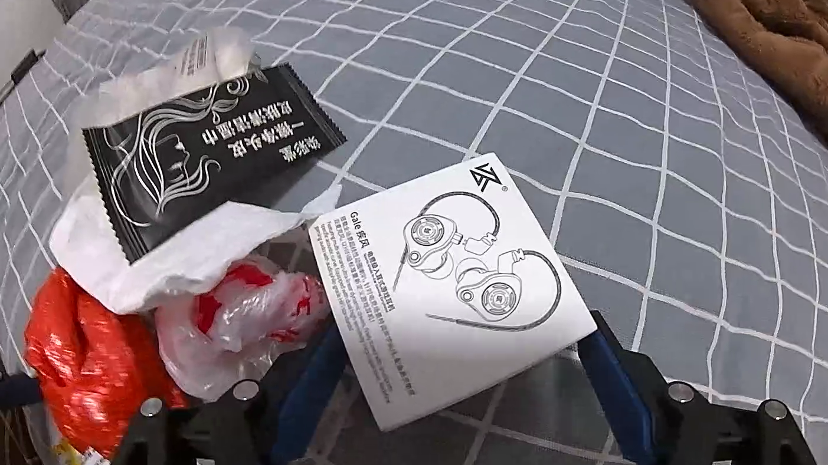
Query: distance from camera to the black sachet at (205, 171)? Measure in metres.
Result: It's about 0.115 m away.
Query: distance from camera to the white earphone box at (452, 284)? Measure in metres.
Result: It's about 0.103 m away.
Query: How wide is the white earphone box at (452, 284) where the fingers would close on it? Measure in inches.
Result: The white earphone box at (452, 284): about 2.7 in.
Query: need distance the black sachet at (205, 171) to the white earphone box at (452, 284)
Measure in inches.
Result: Just about 4.2 in.
